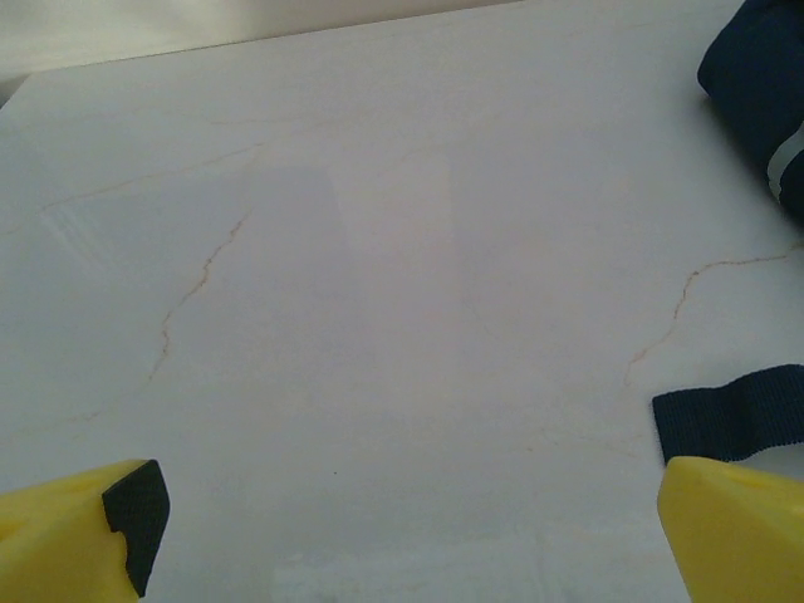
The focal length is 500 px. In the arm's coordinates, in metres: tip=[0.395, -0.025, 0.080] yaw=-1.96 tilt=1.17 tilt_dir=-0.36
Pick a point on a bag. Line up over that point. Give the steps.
Bag: at (758, 76)
Going straight down, the gripper lands at: (431, 569)
Gap right in the image ≈ 0.159 m
Gap up in the image ≈ 0.185 m
Image right, in the arm's axes = (cos(yaw), sin(yaw)) = (cos(-1.96), sin(-1.96)) = (-0.379, -0.925)
Image up, in the arm's axes = (-sin(yaw), cos(yaw)) = (0.925, -0.379)
Move = gap right * image right + gap up * image up = 0.159 * (-0.379, -0.925) + 0.185 * (0.925, -0.379) = (0.111, -0.217) m
Target = tip + move = (0.395, -0.025) + (0.111, -0.217) = (0.506, -0.242) m
Distance to move = sqrt(0.111^2 + (-0.217)^2) = 0.244 m
Already lined up (within 0.02 m)? 0.244 >= 0.02, so no
